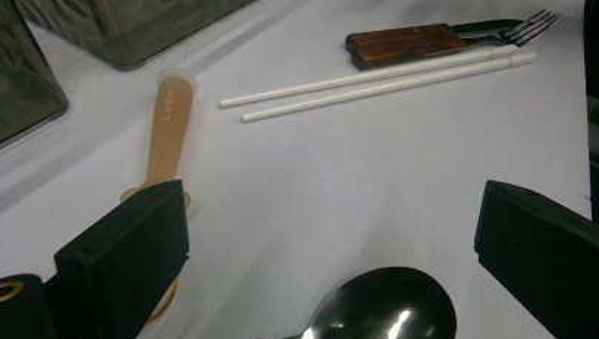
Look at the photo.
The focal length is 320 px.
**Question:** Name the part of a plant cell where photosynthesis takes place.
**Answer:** The chloroplast

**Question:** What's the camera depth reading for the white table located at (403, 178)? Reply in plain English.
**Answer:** Close to 169 mm.

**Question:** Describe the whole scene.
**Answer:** A gripper with two dark fingers is open above a white surface. A shiny spoon, a tan utensil, two thin white sticks and a wooden-handled item with fork tines are spread out on it. Dark, see-through containers stand in the upper left.

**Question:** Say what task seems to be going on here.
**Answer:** The gripper seems to be picking up or sorting eating utensils on a table.

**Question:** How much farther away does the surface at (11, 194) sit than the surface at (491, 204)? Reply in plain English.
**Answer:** The surface at (11, 194) sits 59 mm further back.

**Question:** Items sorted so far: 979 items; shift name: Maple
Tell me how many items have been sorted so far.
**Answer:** 979 items

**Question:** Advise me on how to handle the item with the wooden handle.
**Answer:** Grip the wooden handle, avoiding the tines.

